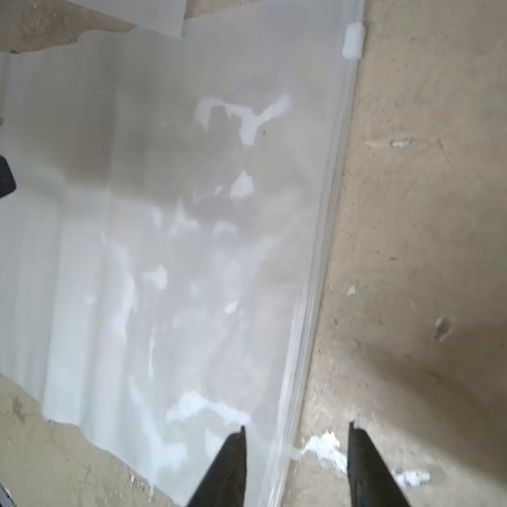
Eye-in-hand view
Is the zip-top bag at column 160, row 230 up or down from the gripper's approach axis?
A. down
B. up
B
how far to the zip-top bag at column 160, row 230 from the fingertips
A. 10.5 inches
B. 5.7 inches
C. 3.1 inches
B
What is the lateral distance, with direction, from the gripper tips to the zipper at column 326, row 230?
0.5 inches to the right
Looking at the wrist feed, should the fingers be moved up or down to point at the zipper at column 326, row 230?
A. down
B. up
B
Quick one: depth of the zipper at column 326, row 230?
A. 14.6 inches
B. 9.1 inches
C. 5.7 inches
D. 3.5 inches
C
